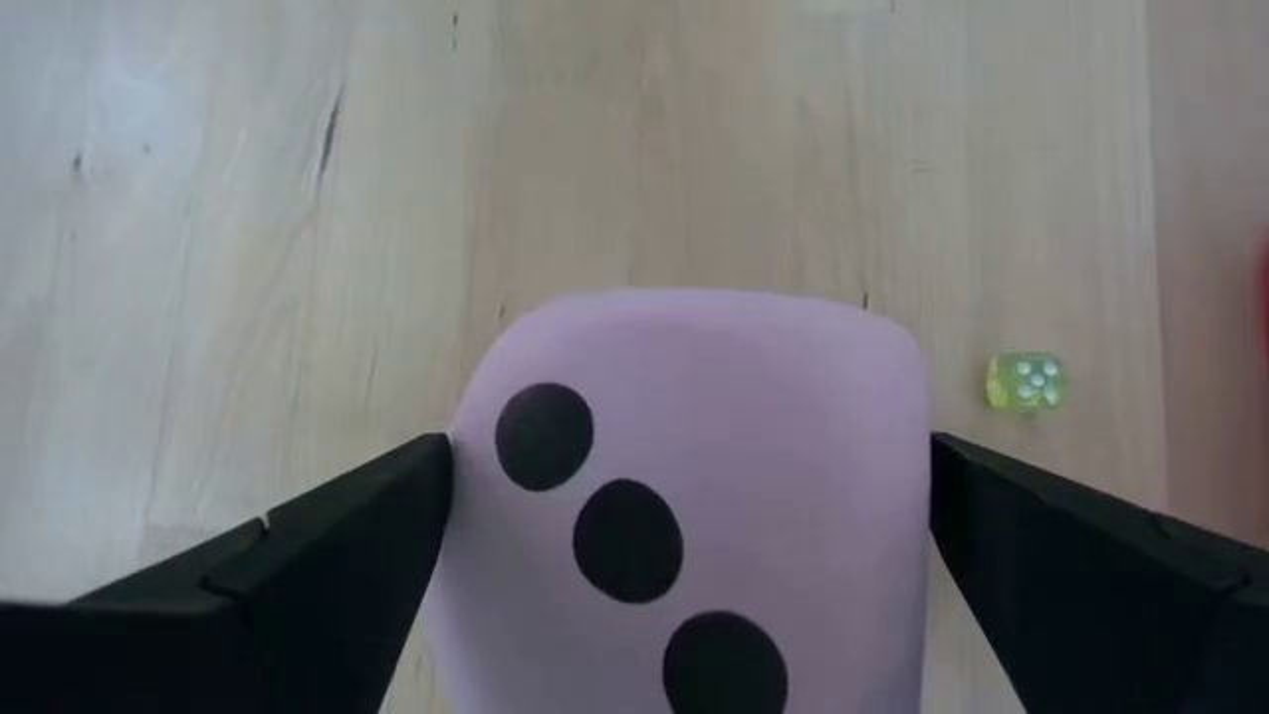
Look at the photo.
To fit around the tiny green die near (1024, 373), the fingers should spread 0.019 m.
The tiny green die near (1024, 373) lies at a distance from the pink die near (681, 572) of about 0.116 m.
Between the pink die near (681, 572) and the tiny green die near (1024, 373), the lens is nearest to the pink die.
